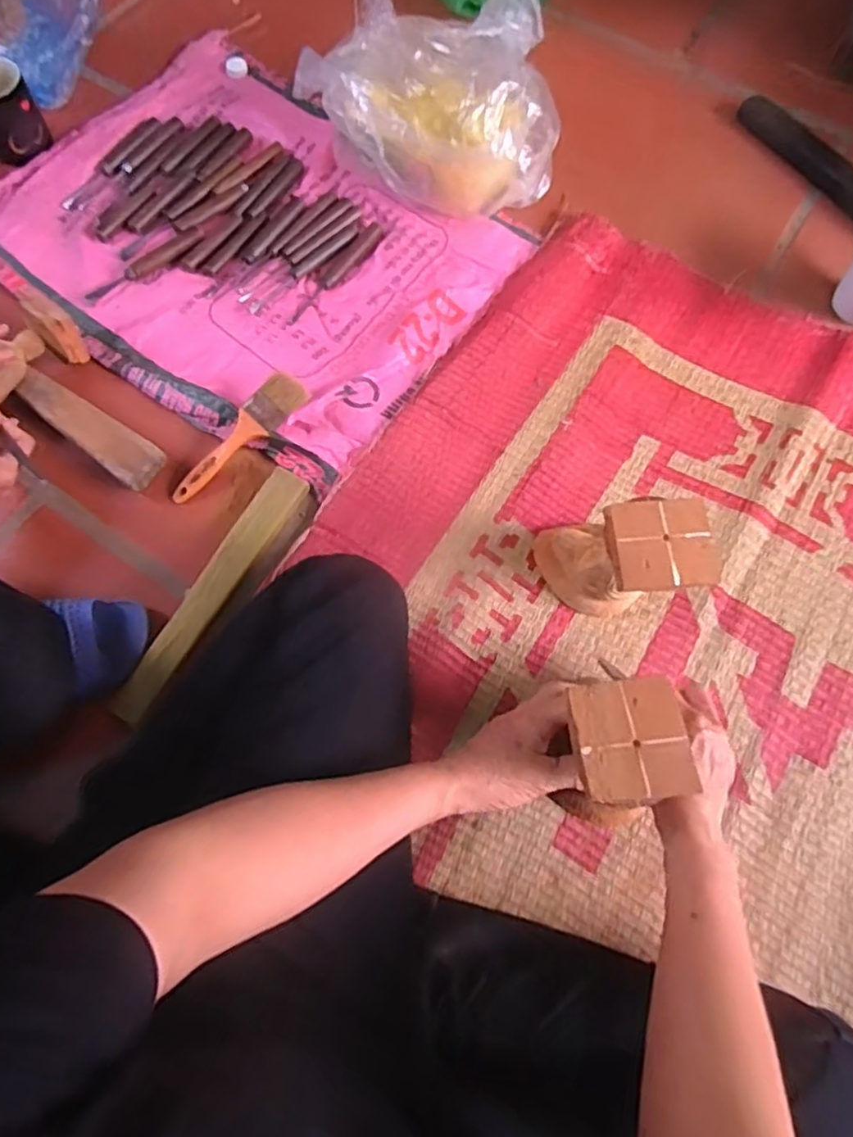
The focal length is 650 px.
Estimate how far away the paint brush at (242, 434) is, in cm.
70.4
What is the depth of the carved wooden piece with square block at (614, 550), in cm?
58.5
